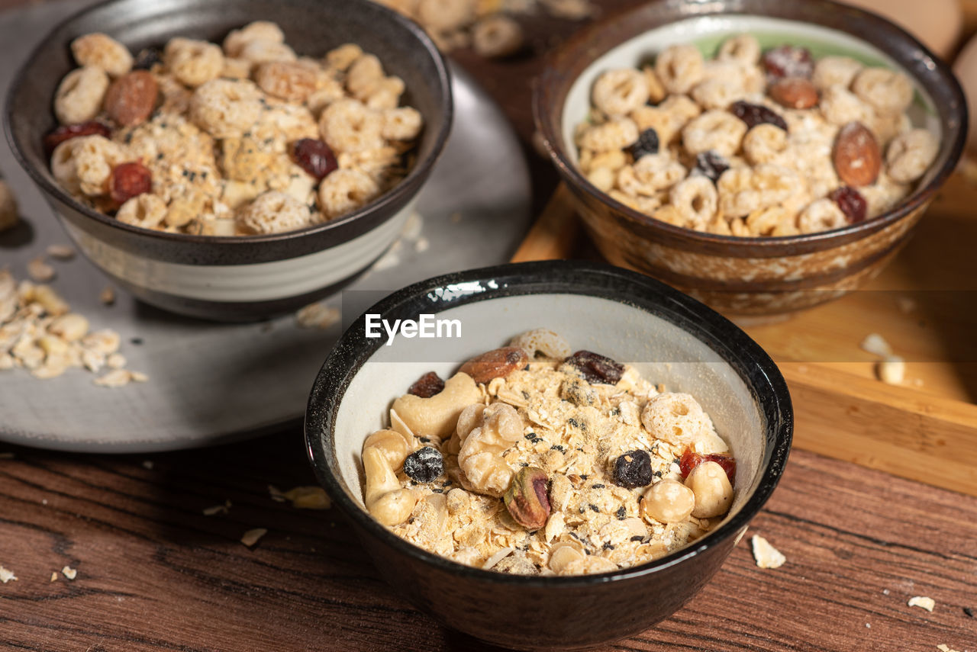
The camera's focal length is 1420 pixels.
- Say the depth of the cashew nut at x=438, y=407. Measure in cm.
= 36.1
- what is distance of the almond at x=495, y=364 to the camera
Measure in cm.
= 36.8
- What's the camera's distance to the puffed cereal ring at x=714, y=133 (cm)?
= 42.2
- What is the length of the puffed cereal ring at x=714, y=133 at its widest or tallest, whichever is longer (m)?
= 0.019
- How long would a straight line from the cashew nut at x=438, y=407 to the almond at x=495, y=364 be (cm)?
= 2.0
